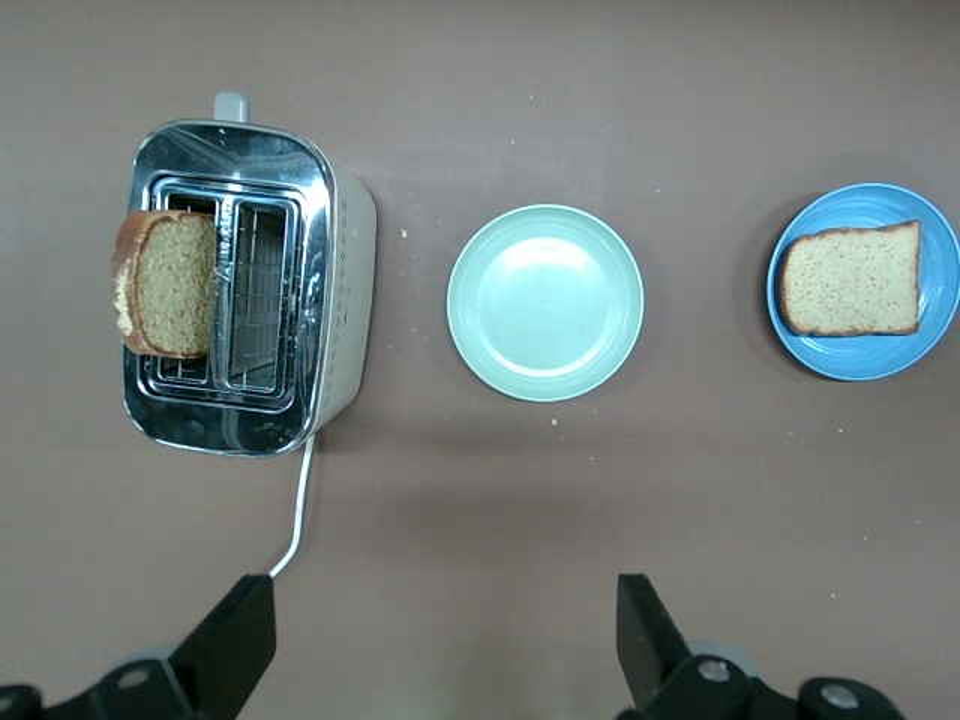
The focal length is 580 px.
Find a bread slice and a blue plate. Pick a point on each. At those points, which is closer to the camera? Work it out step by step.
Bread slice: pixel (165, 254), depth ~ 40.0 cm
Blue plate: pixel (872, 203), depth ~ 58.9 cm
Depths: 40.0 < 58.9
Answer: bread slice
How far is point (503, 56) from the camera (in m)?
0.579
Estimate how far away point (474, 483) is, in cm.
63.9
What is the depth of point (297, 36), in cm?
57.7
